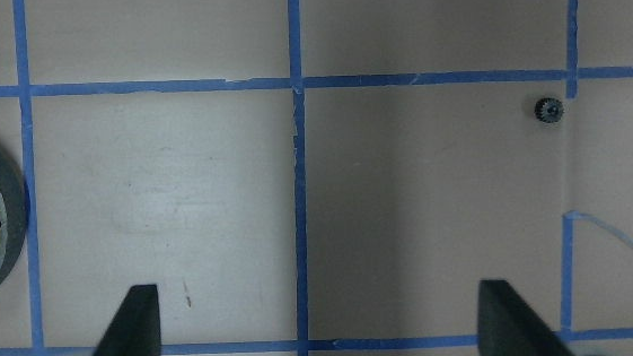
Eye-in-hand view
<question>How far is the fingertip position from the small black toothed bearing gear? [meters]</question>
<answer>0.381</answer>
